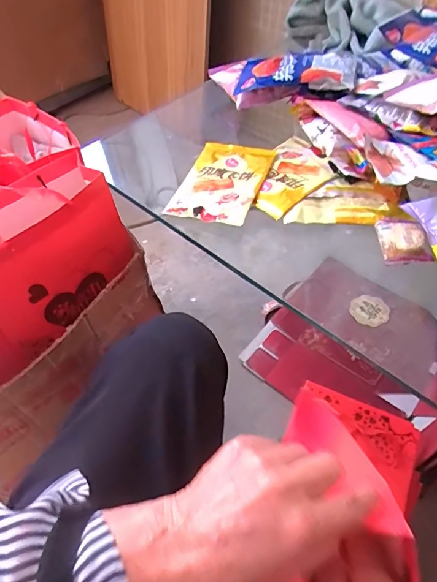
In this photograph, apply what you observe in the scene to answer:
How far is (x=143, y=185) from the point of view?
1.778 metres

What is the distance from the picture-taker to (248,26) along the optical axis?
1152 mm

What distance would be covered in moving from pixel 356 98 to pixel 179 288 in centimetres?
65.1

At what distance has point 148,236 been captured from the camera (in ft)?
3.818

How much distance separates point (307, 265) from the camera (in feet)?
3.455

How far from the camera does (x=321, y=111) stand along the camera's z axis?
20.98 inches

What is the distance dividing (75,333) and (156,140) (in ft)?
4.168

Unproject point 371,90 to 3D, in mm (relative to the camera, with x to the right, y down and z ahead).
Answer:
(192, -252, 516)

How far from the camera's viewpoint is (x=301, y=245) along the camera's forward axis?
3.426 feet

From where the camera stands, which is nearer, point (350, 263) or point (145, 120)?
point (350, 263)

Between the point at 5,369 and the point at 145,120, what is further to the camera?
the point at 145,120

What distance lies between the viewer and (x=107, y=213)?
496 mm

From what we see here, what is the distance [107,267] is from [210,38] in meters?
0.906

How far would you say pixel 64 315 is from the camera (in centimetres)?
53.0

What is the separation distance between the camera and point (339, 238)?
100.7cm

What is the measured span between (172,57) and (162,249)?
701mm

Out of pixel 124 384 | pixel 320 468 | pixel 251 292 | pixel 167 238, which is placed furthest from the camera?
pixel 167 238

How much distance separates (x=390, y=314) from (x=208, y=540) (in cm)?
77.7

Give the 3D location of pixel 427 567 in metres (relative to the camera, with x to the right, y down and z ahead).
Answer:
(0.341, 0.453, 0.670)

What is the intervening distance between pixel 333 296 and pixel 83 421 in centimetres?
72.0

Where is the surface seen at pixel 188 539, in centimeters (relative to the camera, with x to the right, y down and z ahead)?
(-1.7, 14.4, 23.8)

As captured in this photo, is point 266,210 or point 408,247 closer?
point 408,247

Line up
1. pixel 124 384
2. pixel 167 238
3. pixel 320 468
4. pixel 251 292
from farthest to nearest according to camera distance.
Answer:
1. pixel 167 238
2. pixel 251 292
3. pixel 124 384
4. pixel 320 468
